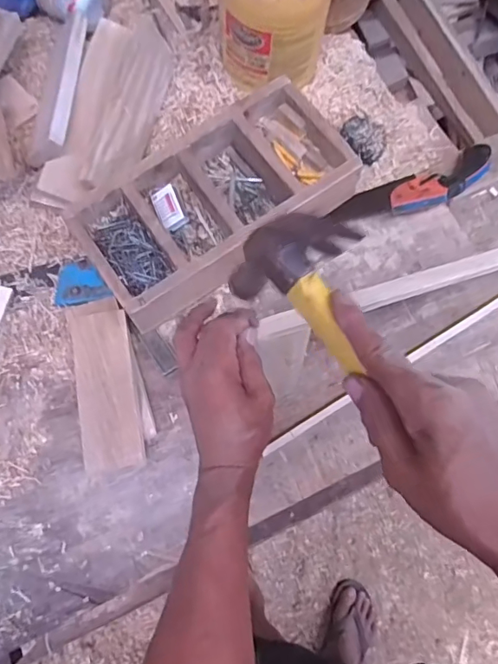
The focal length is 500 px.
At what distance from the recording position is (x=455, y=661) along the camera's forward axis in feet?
4.016

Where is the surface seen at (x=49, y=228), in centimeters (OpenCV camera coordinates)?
(-29.2, -14.9, 73.7)

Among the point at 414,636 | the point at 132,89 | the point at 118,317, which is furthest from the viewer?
the point at 414,636

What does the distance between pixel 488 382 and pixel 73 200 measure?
64.1 cm

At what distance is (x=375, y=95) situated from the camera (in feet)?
2.851

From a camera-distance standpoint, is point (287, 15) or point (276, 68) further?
point (276, 68)

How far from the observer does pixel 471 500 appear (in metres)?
0.266

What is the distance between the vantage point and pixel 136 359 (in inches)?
27.02

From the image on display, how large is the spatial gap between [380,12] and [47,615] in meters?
1.121

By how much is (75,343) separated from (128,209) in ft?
0.663

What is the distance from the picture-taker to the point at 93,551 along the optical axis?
599mm

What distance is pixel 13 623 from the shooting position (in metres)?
0.573

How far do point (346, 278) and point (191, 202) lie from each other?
248 mm

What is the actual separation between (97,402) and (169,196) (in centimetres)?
29.3

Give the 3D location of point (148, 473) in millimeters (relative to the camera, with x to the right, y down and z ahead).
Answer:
(-134, 189, 642)

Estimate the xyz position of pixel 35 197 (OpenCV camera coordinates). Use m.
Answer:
(-0.305, -0.189, 0.722)

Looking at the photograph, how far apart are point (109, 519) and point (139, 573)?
77 millimetres

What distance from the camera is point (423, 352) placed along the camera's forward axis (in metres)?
0.709

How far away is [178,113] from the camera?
0.800 m

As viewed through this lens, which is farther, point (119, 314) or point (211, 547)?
point (119, 314)

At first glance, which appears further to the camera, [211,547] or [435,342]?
[435,342]

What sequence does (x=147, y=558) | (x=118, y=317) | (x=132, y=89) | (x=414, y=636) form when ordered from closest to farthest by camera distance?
1. (x=147, y=558)
2. (x=118, y=317)
3. (x=132, y=89)
4. (x=414, y=636)

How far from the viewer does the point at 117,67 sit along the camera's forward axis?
0.745m
